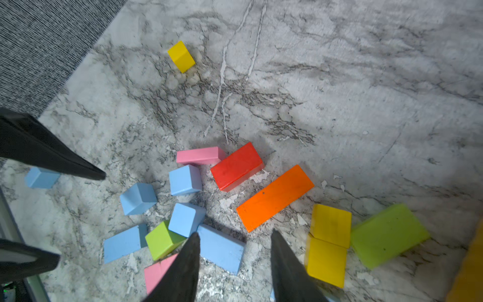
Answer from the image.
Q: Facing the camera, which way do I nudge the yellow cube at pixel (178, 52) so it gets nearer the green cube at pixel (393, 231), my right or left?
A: left
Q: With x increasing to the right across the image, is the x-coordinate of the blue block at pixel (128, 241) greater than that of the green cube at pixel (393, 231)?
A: no
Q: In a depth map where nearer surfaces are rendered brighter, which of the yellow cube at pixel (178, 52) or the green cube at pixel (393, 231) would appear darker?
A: the yellow cube
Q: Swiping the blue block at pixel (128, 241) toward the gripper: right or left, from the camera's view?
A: right
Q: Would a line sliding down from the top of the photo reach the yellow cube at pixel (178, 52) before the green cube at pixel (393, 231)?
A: yes
